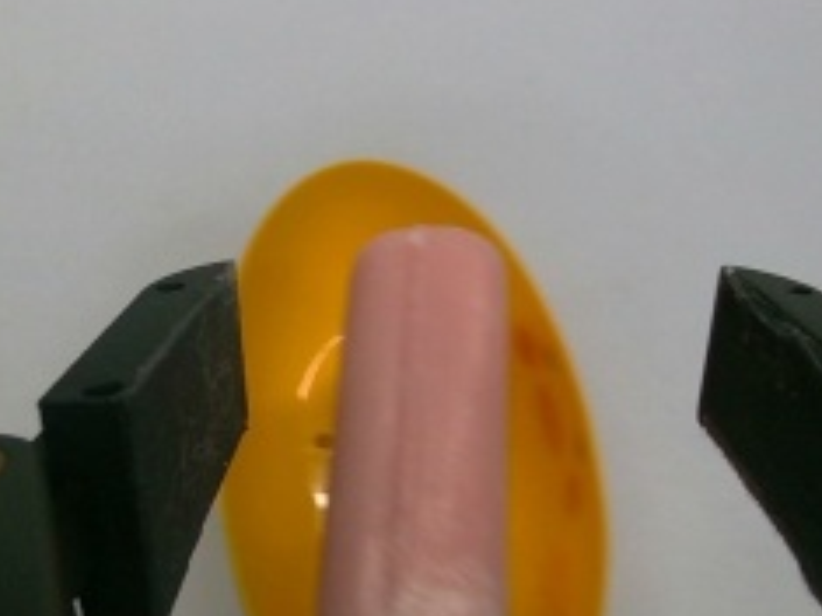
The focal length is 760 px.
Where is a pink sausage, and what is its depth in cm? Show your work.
Location: (417, 449)
Opposite edges: (332, 452), (503, 454)
Size in pixels = √((503 − 332)² + (454 − 452)²) = 171 px
Physical size ≈ 2.6 cm
Distance = focal length × physical size ÷ size in pixels = 760 × 2.6 ÷ 171 = 11.6 cm
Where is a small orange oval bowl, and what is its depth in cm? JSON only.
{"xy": [550, 442], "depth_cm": 15.8}
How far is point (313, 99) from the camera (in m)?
0.251
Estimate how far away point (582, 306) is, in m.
0.224
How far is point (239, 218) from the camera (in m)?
0.229
